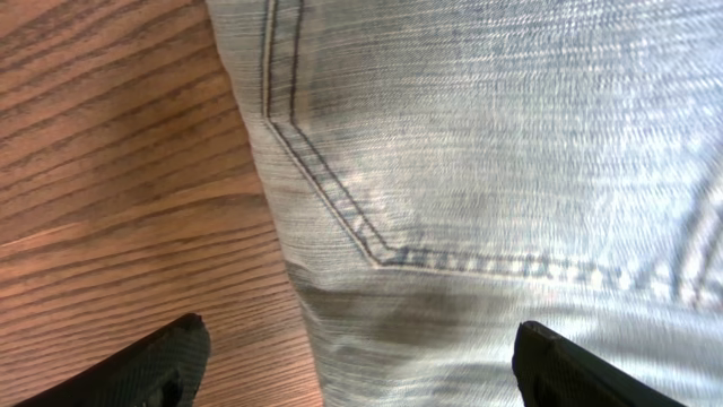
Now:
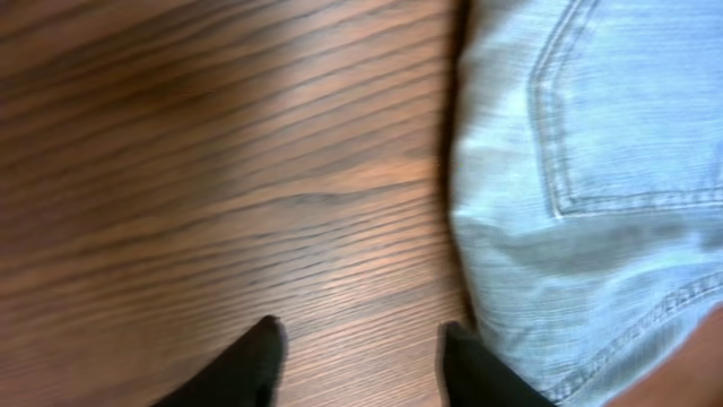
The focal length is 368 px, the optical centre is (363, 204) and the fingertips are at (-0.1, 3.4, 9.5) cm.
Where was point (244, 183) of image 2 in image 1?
[162, 185]
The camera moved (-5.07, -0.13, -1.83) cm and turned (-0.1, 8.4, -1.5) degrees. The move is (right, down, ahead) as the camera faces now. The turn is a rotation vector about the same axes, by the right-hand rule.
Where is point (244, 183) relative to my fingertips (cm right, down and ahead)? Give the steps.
In image 1: (162, 185)
Lens distortion: small
With the camera's turn undone = (162, 185) rotated by (0.1, -8.4, 1.5) degrees = (86, 176)
Disparity in x = 86 - 244 = -158 px
Pixels from centre = 86 - 363 = -277 px
Depth = (focal length * move right - pixels from centre * move ahead) / disparity = (368 * (-5.07) - (-277) * (-1.83)) / (-158) = (-1865.76 - 506.91) / (-158) = -2372.67 / (-158) = 15.0 cm
Right of the camera = (x - centre x) * depth / focal length = (244 - 363) * 15.0 / 368 = -4.9 cm
Down from the camera = (y - centre y) * depth / focal length = (183 - 204) * 15.0 / 368 = -0.9 cm
From the fingertips = (right, down, depth) - fingertips = (-4.9, -0.9, 15.0) - (-0.1, 3.4, 9.5) = (-4.8, -4.3, 5.5) cm
Between the fingers? no
